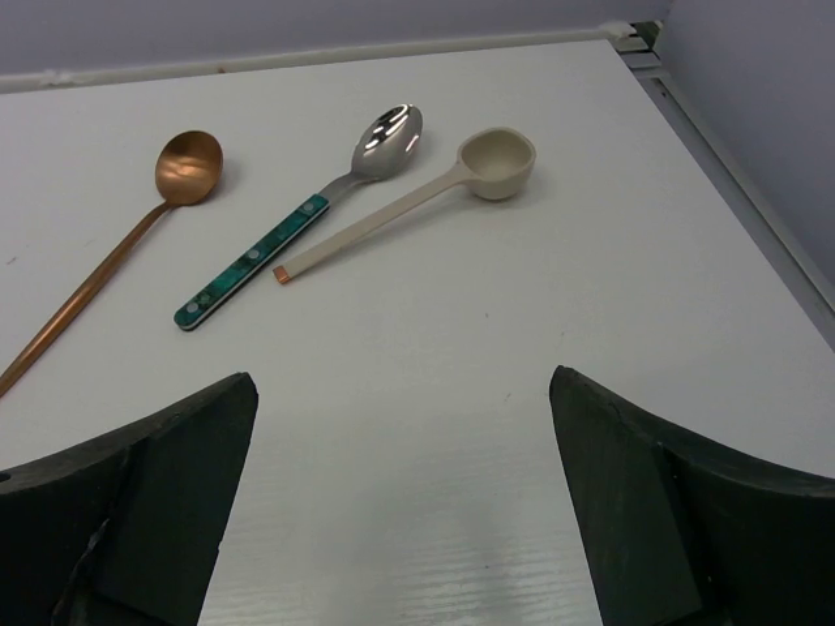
Turn this picture upside down. Is the cream handle seen at 349,235 then on the left or right of the teal handle seen at 192,313?
left

To get the teal handle seen at 192,313 more centred, should the arm rotate the camera a bit left?
yes

